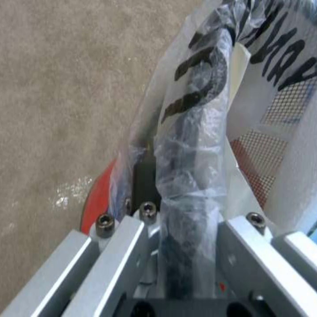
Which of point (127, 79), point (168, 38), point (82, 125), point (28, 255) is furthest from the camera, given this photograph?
point (168, 38)

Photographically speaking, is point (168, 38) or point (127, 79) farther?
point (168, 38)

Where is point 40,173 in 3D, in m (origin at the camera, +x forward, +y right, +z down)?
(0.423, -0.239, 0.022)

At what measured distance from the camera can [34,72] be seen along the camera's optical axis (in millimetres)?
502

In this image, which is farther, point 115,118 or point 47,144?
point 115,118

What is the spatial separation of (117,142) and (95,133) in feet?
0.172

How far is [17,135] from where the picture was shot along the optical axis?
432 mm

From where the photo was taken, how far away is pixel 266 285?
70 millimetres

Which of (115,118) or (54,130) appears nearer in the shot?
(54,130)

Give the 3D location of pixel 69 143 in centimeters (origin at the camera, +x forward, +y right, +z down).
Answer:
(46.8, -19.8, -2.6)

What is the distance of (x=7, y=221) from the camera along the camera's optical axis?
1.220 ft

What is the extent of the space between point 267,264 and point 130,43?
0.661 metres

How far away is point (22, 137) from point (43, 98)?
0.291 ft

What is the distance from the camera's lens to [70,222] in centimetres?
40.8

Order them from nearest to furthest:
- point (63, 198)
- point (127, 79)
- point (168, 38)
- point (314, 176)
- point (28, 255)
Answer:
1. point (314, 176)
2. point (28, 255)
3. point (63, 198)
4. point (127, 79)
5. point (168, 38)

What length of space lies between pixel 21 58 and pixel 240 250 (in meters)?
0.597

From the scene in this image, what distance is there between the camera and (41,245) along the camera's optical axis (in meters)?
0.378

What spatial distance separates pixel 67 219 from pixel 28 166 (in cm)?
11.6

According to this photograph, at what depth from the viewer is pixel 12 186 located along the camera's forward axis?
1.294 ft

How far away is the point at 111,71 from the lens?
1.920 ft

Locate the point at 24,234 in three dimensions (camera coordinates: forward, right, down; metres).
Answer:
(0.374, -0.243, 0.103)

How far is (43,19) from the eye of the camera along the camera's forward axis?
572 mm

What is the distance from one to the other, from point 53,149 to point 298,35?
1.437ft
